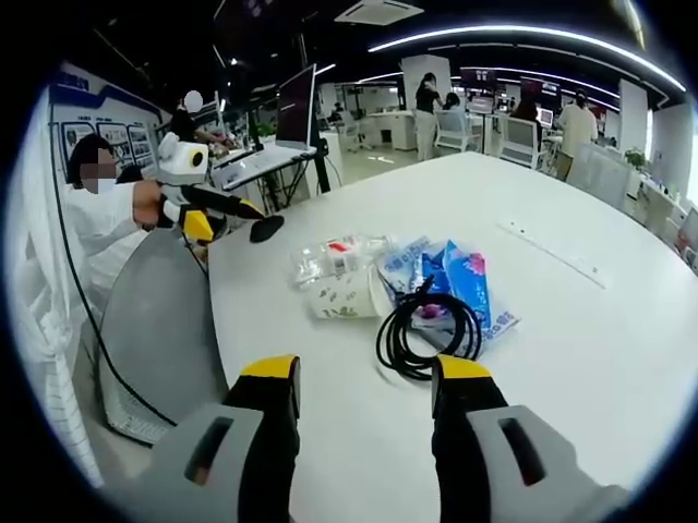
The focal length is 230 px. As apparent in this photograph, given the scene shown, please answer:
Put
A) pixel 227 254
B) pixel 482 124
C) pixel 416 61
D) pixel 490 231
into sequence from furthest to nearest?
pixel 416 61
pixel 482 124
pixel 227 254
pixel 490 231

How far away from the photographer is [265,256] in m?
0.46

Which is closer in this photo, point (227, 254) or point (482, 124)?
point (227, 254)

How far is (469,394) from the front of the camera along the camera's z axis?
0.214 feet

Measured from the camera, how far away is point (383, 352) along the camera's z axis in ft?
0.85

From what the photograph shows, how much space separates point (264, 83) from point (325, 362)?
5902 millimetres

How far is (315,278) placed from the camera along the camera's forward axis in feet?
1.17

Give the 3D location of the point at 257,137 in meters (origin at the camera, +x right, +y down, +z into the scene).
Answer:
(-0.696, -0.802, 1.313)

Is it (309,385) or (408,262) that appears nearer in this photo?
(309,385)

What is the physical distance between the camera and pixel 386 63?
14.008ft

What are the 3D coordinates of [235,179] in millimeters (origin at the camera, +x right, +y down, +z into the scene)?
(-313, -191, 494)

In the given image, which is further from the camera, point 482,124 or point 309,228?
point 482,124

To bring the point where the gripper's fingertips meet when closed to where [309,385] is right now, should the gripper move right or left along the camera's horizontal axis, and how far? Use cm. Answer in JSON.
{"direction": "left", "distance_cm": 7.1}

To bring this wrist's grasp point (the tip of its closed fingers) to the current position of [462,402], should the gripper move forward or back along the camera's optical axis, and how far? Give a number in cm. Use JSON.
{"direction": "back", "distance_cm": 6.6}

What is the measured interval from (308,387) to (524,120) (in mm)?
2701

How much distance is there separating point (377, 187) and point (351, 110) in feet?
17.30

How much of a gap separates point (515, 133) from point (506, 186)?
2.02 m

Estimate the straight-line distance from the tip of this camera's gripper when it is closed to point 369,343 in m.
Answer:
0.16

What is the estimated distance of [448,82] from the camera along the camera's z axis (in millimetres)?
3904

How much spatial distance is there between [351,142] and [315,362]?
4939 millimetres

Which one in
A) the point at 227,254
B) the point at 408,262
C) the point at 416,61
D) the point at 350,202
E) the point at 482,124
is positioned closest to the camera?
the point at 408,262

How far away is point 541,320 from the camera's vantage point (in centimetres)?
24.4

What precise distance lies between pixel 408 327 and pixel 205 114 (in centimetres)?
554.6

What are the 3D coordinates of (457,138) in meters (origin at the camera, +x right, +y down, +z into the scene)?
(1.229, -1.475, 2.464)

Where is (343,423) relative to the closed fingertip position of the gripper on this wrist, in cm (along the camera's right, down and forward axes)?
(-2.9, 12.0, 6.6)

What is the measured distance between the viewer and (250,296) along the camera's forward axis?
363 millimetres

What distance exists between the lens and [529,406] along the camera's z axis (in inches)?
6.33
